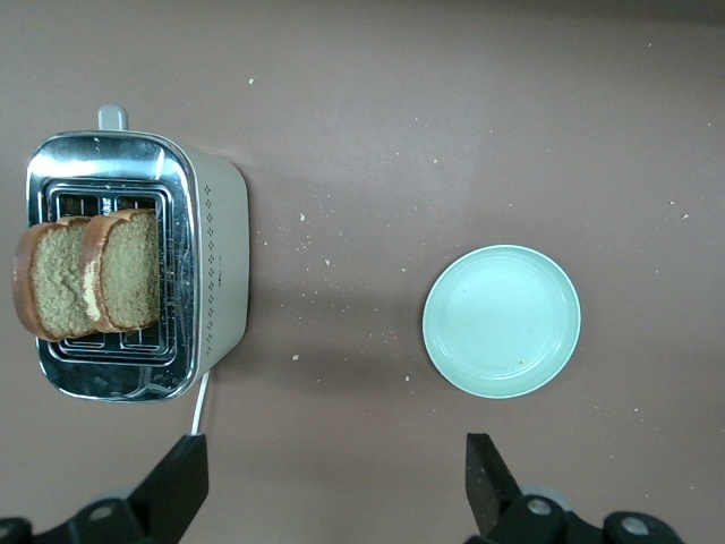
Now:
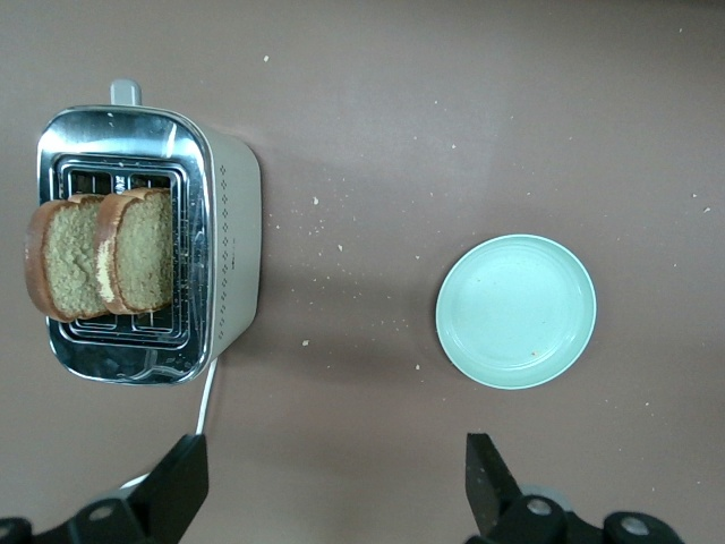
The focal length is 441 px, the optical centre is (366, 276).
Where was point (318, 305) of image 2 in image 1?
[307, 319]
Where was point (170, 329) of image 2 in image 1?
[157, 346]
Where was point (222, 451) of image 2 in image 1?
[215, 468]
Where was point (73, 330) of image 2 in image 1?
[62, 349]
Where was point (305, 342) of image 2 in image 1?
[295, 357]
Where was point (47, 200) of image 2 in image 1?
[35, 222]
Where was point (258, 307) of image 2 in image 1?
[248, 323]
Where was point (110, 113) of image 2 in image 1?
[96, 138]
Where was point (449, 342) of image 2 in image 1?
[437, 353]
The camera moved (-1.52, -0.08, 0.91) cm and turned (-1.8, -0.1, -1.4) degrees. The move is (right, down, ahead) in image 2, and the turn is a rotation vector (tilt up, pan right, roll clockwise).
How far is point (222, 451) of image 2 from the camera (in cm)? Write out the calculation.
Same point in image 1: (215, 468)
Lens distortion: small
With the camera's turn undone = (215, 468) rotated by (1.8, 0.1, 1.4) degrees = (213, 448)
Parallax in x = 213 - 222 = -9 px, too small to triangulate
Depth: about 61.3 cm
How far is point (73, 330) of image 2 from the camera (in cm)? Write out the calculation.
Same point in image 1: (62, 349)
Lens distortion: small
With the camera's turn undone = (62, 349) rotated by (1.8, 0.1, 1.4) degrees = (63, 327)
Parallax in x = 63 - 73 = -10 px
Pixels from centre = 63 - 366 = -303 px
Depth = (focal length * move right - pixels from centre * move ahead) / parallax = (441 * (-1.52) - (-303) * 0.91) / (-10) = (-670.32 - (-275.73)) / (-10) = -394.59 / (-10) = 39.5 cm
